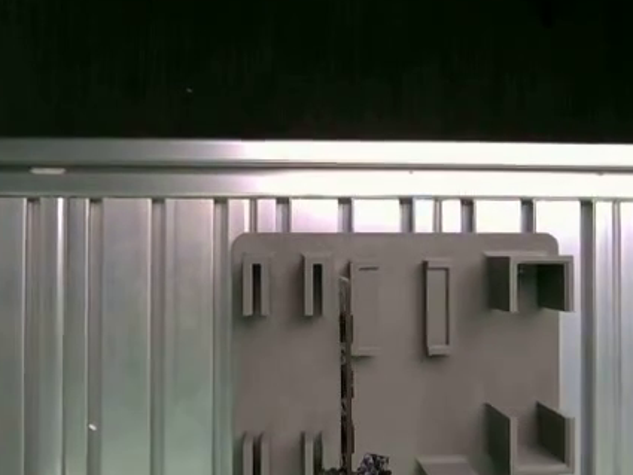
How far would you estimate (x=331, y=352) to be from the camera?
0.370 m

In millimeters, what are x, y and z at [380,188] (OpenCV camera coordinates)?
(41, -31, 381)

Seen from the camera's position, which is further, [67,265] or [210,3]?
[210,3]

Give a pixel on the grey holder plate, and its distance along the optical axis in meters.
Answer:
[401, 404], 0.370 meters

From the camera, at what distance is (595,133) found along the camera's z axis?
4.013 ft

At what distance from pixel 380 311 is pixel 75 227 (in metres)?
0.200

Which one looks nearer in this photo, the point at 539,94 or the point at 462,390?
the point at 462,390

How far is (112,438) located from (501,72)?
1.088 meters

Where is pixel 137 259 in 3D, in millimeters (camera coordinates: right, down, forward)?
(-113, 14, 372)

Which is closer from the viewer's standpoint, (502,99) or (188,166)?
(188,166)

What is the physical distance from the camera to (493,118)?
1208mm

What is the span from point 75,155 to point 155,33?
89.1 cm

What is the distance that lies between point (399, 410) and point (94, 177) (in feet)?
0.795

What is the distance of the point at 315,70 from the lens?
1.189 metres

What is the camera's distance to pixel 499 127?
120.9cm

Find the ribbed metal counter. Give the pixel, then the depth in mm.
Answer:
(61, 331), 368 mm

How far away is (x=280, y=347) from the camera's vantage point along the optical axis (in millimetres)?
369

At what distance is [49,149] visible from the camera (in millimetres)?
371

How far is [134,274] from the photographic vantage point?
37.2 centimetres
